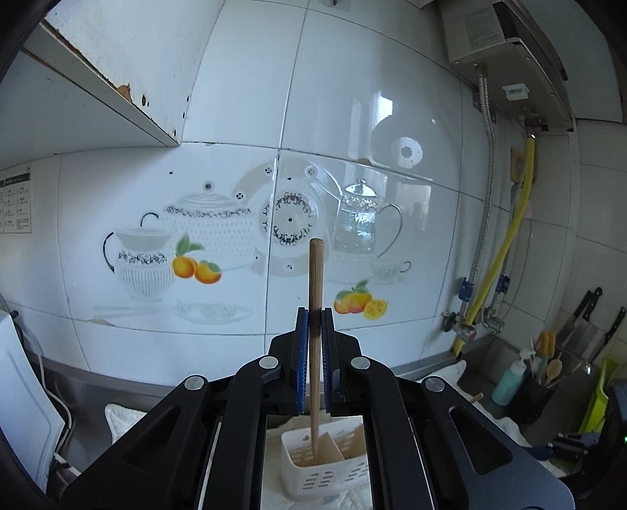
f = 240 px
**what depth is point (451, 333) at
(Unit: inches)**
approx. 18.8 inches

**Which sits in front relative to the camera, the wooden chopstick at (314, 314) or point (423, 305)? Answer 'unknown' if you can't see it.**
the wooden chopstick at (314, 314)

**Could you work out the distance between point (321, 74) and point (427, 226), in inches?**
approx. 11.4 inches

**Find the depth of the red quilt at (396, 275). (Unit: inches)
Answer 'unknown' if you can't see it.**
unknown

